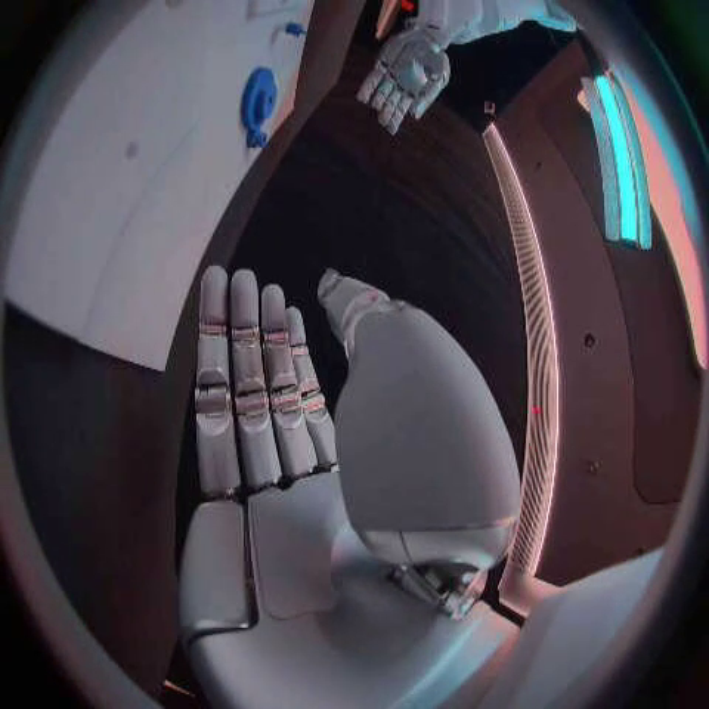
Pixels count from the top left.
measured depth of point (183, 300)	17 centimetres
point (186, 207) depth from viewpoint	12 centimetres
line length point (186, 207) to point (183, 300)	8 centimetres
